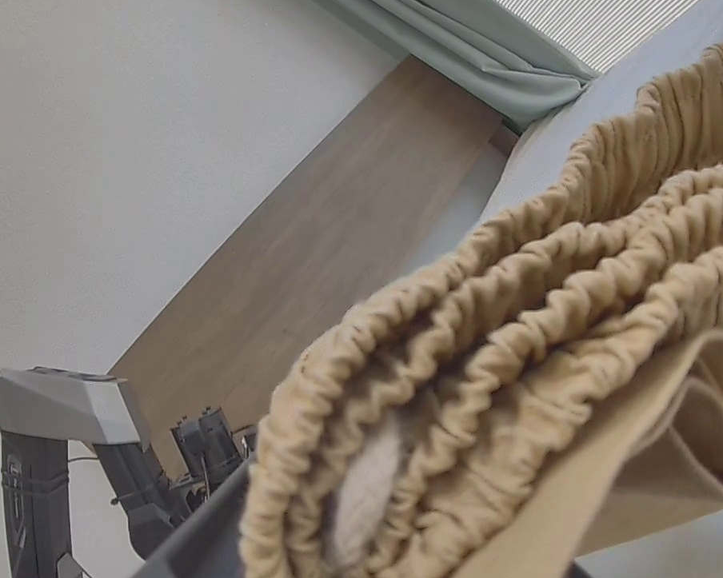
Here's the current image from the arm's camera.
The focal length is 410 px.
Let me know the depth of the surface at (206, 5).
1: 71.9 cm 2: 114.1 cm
2
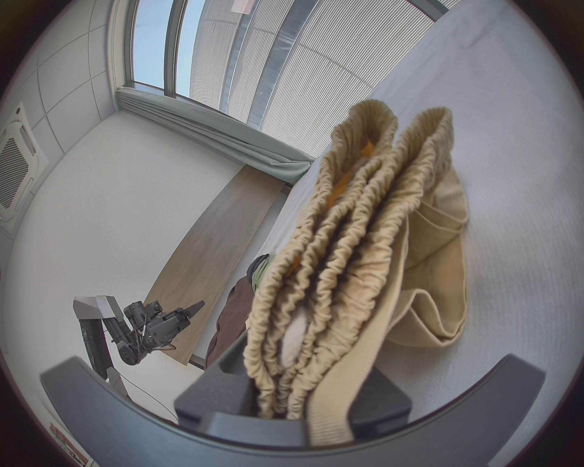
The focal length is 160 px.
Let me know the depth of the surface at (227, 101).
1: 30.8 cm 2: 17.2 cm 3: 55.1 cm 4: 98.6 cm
4
